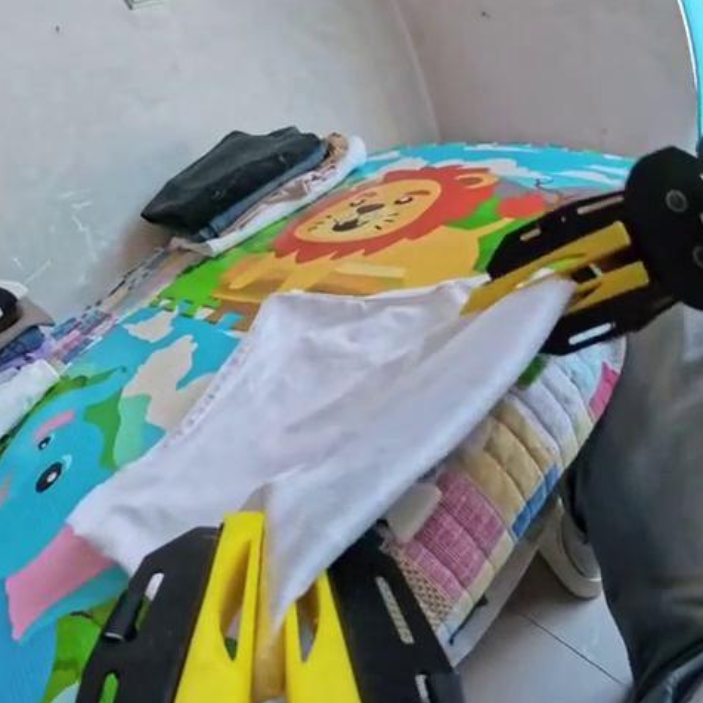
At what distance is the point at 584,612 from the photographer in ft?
2.193

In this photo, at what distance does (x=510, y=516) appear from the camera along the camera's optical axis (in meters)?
0.322

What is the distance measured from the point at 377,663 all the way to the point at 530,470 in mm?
322

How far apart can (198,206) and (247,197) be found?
0.110 metres

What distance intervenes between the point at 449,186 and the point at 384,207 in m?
0.127

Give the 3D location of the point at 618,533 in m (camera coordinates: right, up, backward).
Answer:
(0.345, -0.192, -0.437)

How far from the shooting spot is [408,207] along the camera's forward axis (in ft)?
2.436

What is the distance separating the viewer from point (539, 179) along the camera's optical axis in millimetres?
716

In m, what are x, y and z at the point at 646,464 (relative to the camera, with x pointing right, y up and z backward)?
(0.347, -0.097, -0.416)

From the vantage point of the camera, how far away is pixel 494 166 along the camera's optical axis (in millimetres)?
820

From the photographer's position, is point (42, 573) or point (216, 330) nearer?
point (42, 573)

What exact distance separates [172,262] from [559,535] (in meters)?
1.110

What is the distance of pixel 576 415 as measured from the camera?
388 millimetres

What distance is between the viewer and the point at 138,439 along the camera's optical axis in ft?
1.461

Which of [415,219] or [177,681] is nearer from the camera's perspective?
[177,681]

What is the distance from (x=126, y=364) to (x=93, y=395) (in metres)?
0.074

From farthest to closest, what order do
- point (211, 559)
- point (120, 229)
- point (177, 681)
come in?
1. point (120, 229)
2. point (211, 559)
3. point (177, 681)

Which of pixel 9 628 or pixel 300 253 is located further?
pixel 300 253

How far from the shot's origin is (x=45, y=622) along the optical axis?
26.0 centimetres

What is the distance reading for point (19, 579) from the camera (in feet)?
1.022

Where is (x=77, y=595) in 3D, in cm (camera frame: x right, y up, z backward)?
(-25.4, -20.9, -27.9)

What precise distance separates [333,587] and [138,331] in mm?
750

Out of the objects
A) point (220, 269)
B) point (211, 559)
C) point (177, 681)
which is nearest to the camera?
point (177, 681)
